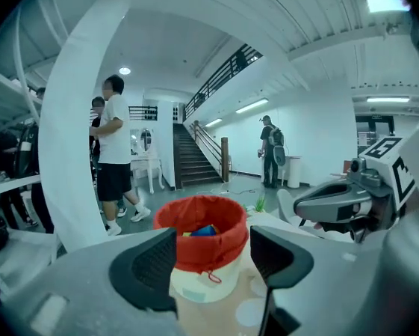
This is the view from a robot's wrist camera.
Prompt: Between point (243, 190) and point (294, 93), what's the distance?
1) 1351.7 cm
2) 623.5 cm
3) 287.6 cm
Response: 3

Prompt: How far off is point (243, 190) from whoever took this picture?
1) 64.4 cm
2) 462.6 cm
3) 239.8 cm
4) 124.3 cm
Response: 3

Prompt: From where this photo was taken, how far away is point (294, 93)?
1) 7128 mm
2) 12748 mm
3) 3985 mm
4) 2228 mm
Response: 4

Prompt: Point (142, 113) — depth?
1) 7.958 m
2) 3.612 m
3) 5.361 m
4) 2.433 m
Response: 3

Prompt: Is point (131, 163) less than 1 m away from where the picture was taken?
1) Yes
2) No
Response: 2

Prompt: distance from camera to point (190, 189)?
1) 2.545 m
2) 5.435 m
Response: 1

